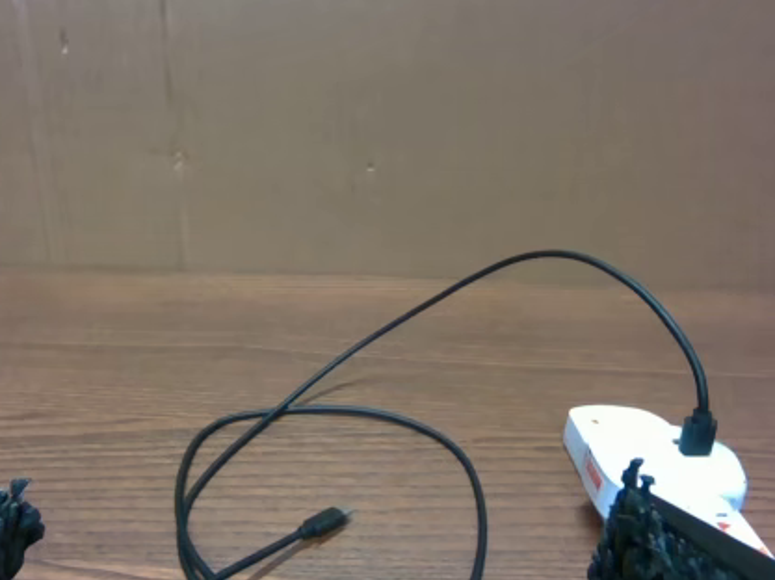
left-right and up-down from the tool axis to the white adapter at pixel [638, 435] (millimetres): right: 169, down: 128
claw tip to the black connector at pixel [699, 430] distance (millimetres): 269
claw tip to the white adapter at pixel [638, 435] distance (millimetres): 284
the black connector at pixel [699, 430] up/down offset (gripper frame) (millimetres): down: 108
